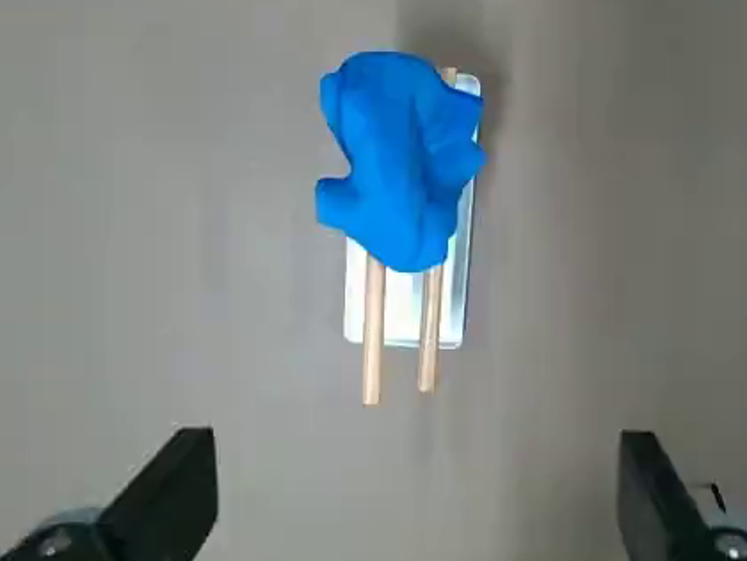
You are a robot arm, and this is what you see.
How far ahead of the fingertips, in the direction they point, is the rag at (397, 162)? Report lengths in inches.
10.8in.
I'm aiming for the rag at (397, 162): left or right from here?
Left.
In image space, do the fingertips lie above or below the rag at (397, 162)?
Below.
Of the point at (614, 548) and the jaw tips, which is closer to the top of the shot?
The jaw tips.
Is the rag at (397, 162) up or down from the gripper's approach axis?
Up.
